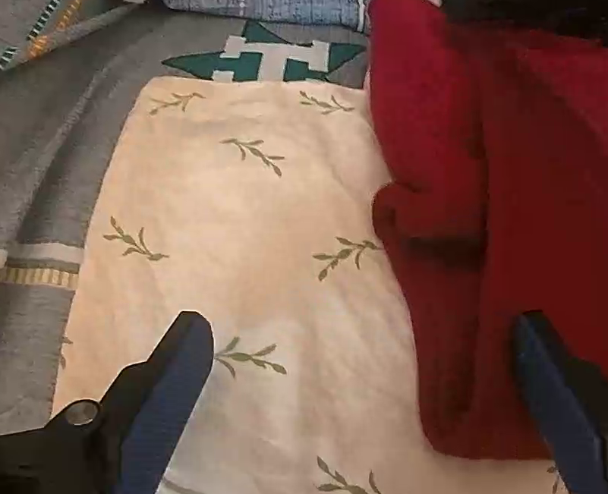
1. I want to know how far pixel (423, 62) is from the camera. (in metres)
0.170
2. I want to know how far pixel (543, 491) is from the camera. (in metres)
0.119
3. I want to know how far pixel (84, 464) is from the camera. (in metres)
0.067
